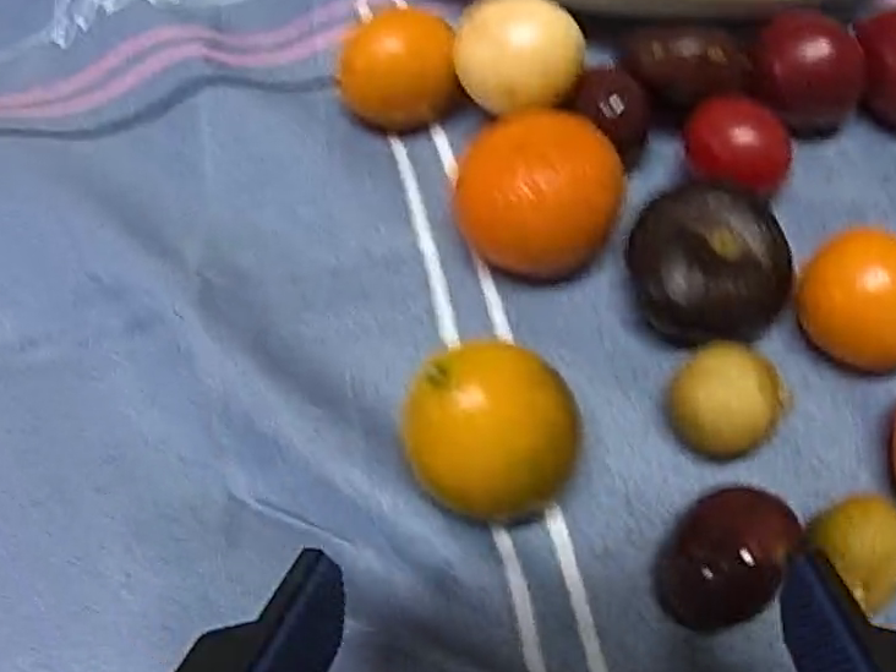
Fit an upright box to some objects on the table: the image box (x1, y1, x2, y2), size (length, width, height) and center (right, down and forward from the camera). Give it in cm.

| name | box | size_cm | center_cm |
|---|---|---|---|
| orange fruit | [400, 340, 580, 523] | [3.3, 3.2, 3.1] | [0.9, 2.3, 15.7] |
| pale yellow fruit | [666, 342, 790, 460] | [2.3, 2.3, 1.9] | [6.2, 1.6, 16.1] |
| orange fruit | [453, 110, 625, 280] | [4.0, 3.8, 2.6] | [2.3, -3.3, 18.9] |
| orange fruit | [335, 7, 460, 133] | [3.4, 2.7, 2.6] | [-1.6, -8.0, 21.9] |

